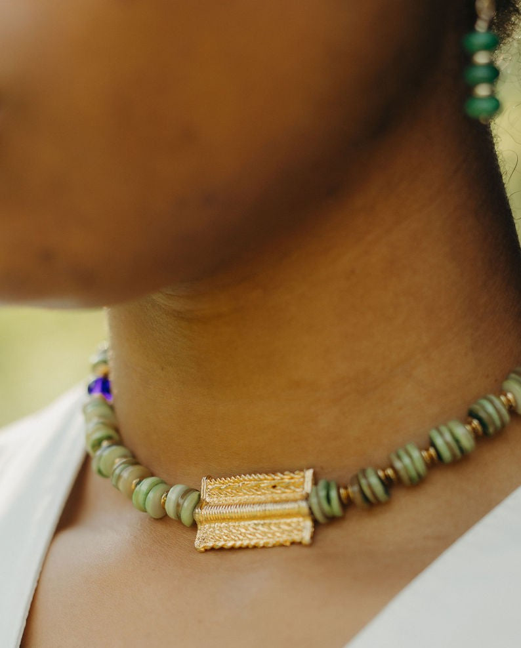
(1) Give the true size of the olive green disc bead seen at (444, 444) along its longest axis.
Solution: 10 mm
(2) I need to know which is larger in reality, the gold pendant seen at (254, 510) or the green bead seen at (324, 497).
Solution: the gold pendant
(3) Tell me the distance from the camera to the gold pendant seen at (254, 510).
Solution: 363 mm
